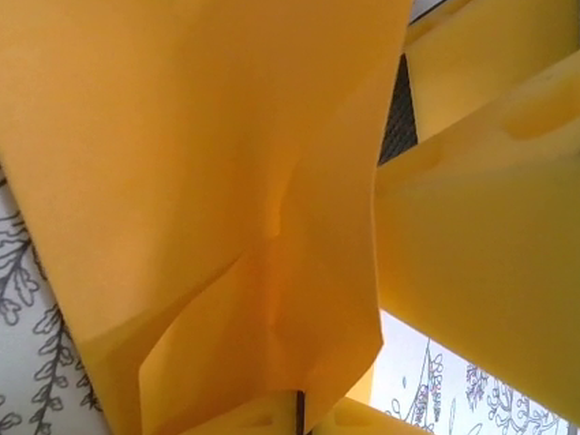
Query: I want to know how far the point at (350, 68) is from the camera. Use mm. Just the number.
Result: 106
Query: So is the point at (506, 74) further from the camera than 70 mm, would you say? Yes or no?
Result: Yes.
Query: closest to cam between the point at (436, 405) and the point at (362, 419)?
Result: point at (362, 419)
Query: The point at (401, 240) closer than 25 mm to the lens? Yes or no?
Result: No.
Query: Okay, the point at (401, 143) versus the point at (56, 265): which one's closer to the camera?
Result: point at (56, 265)
